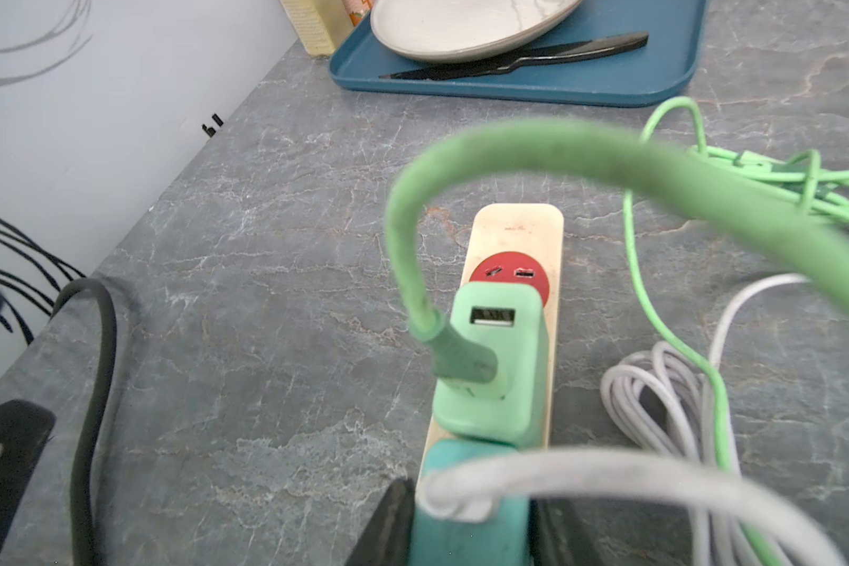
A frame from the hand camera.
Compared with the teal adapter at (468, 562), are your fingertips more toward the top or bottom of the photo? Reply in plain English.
The fingertips are closer to the top edge than the teal adapter at (468, 562).
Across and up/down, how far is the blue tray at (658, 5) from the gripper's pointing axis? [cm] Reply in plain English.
It's 14.6 cm right and 15.2 cm up in the gripper's frame.
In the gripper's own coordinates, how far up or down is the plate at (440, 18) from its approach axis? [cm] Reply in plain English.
The up/down move of the end effector in its own frame that lines it up with the plate at (440, 18) is 15.3 cm up.
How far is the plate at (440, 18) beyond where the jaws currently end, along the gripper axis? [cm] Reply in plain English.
33.9 cm or so.
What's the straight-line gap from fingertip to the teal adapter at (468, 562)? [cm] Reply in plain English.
Something like 2.1 cm.
